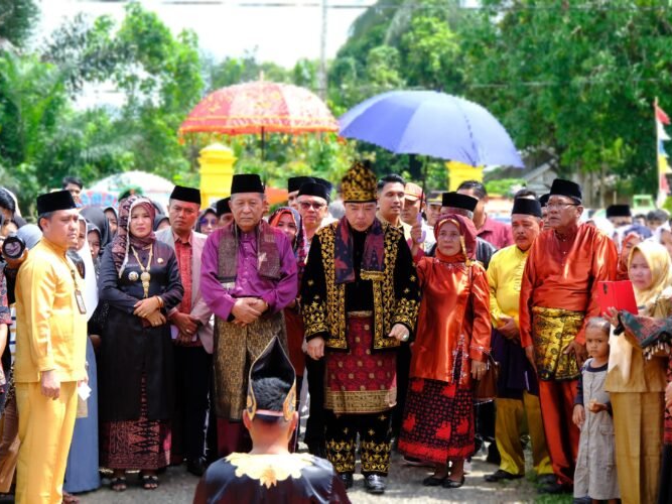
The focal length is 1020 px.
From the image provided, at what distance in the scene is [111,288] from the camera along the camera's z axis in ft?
23.1

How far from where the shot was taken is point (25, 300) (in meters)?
5.99

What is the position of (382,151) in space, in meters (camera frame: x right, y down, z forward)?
(1.77, -3.84, 38.97)

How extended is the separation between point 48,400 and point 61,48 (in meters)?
19.4

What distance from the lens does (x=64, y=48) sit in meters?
23.9

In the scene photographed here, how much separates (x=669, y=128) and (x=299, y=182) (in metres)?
19.3

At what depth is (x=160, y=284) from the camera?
718 cm

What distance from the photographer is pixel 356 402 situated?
23.1ft

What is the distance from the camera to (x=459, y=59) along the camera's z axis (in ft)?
126

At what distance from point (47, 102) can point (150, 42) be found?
854 centimetres

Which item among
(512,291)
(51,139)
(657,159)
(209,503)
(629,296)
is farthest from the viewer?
(657,159)

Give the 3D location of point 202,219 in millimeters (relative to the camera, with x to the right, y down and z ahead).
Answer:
(-1249, -305, 9490)

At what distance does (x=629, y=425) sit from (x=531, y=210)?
6.97 feet

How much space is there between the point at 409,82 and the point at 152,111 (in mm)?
15357

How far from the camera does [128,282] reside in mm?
7088

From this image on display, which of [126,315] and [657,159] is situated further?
[657,159]

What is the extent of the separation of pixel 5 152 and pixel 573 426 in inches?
621

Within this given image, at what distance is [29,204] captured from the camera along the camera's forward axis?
19398 millimetres

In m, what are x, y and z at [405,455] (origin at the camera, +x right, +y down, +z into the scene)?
(0.51, 1.48, 7.44)

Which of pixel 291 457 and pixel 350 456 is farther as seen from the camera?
pixel 350 456

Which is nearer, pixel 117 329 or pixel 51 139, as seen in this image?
pixel 117 329

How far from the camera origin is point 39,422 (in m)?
6.01

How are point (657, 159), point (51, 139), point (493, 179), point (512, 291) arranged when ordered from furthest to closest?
point (493, 179) → point (657, 159) → point (51, 139) → point (512, 291)
